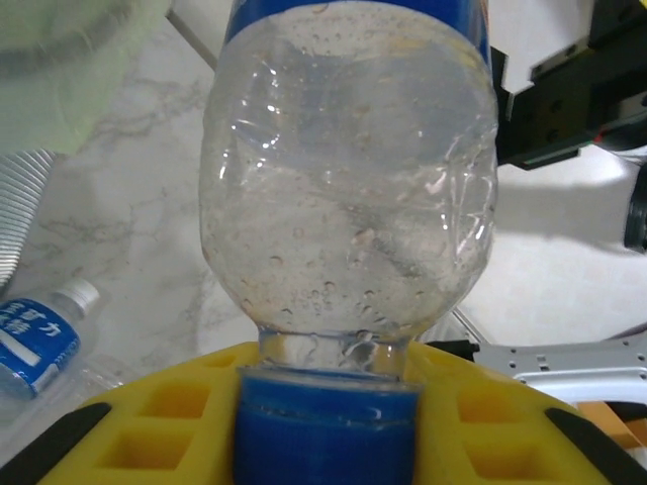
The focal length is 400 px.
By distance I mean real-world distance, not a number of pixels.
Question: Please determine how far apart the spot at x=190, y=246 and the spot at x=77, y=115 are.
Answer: 315 mm

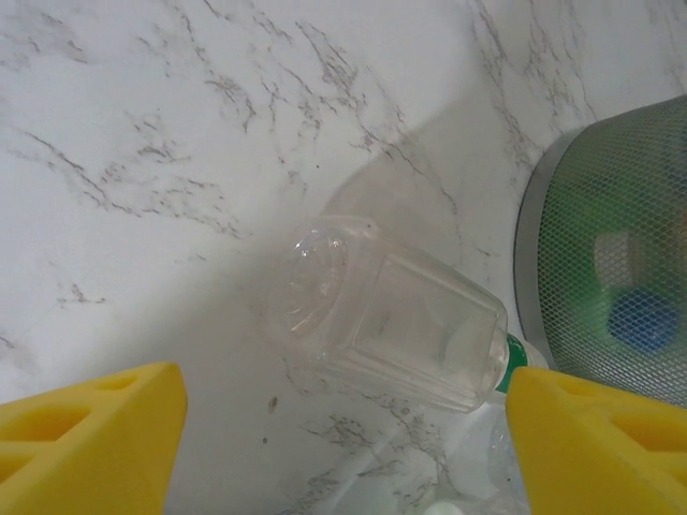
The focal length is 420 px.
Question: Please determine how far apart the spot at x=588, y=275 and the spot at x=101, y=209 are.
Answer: 240 mm

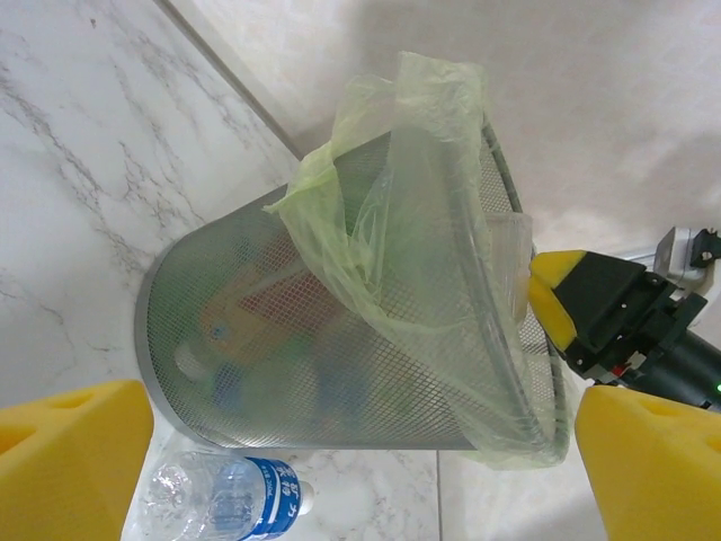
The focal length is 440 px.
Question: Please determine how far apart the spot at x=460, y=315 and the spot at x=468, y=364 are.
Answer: 25 mm

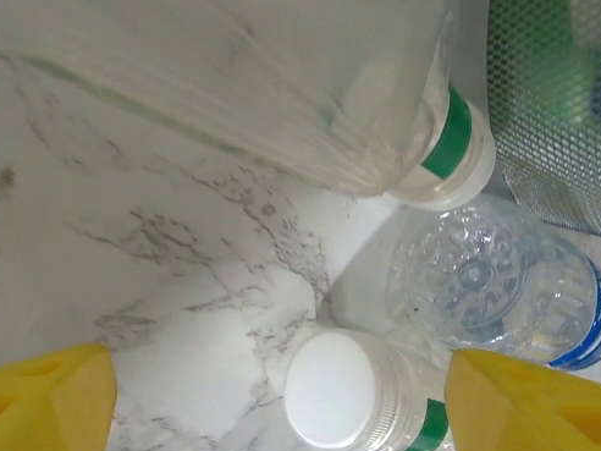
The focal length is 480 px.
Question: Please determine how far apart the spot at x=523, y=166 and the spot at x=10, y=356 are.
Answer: 200 mm

